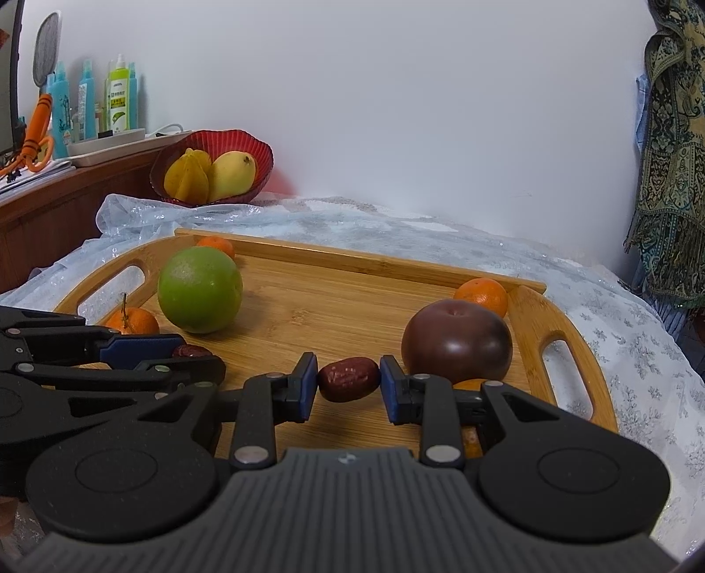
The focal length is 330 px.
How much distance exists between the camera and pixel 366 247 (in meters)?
0.383

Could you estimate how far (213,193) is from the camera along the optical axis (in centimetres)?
46.1

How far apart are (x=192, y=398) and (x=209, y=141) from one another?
0.629m

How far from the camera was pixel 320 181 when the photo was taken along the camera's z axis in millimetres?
635

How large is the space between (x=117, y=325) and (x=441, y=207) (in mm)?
562

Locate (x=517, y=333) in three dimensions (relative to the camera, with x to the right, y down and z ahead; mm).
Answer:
(133, 41, 235)

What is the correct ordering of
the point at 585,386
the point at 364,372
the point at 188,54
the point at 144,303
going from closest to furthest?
the point at 364,372 → the point at 585,386 → the point at 144,303 → the point at 188,54

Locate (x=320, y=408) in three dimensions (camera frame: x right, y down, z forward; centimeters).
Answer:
(-1.6, 7.0, 17.1)

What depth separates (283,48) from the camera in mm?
516

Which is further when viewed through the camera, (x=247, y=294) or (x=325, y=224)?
(x=325, y=224)

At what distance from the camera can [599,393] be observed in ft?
0.459

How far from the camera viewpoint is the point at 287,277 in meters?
0.287

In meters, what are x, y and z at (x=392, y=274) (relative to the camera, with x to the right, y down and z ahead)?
(0.039, -0.006, 0.295)

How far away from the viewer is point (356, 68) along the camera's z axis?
0.511 m

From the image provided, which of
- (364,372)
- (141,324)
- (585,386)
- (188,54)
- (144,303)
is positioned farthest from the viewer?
(188,54)

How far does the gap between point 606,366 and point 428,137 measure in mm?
477

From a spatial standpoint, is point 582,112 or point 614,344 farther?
point 582,112

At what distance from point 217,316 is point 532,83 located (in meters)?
0.607

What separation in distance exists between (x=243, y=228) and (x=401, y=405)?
361 millimetres

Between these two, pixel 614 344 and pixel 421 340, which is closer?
pixel 421 340

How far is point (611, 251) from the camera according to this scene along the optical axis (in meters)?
0.524

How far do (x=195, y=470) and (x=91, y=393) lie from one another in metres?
0.067

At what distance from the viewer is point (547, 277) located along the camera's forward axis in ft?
1.197
